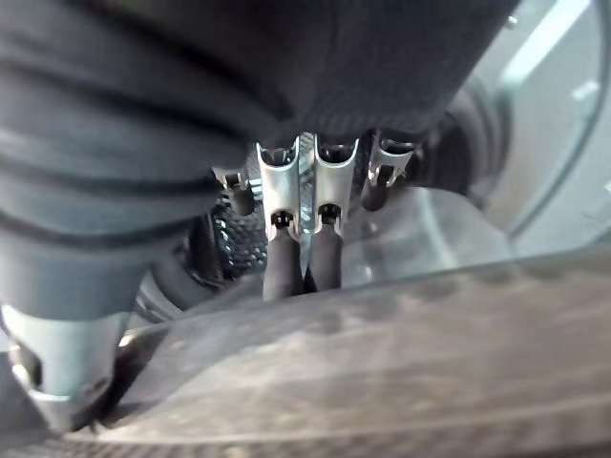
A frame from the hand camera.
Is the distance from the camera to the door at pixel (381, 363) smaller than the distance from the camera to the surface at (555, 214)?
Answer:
yes
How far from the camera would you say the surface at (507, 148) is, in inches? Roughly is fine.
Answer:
Maybe 11 inches.
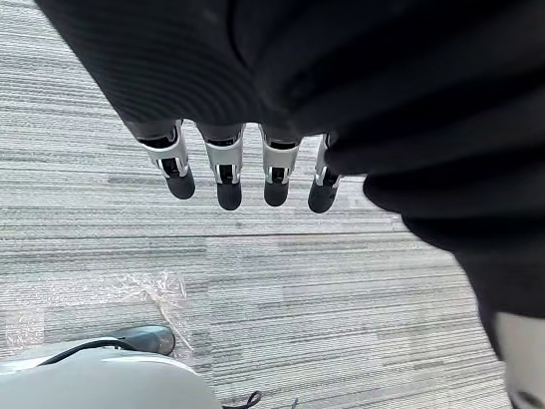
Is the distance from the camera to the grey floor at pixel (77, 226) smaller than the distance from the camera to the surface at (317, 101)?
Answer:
no
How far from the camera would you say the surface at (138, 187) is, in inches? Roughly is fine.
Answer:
Maybe 23 inches.
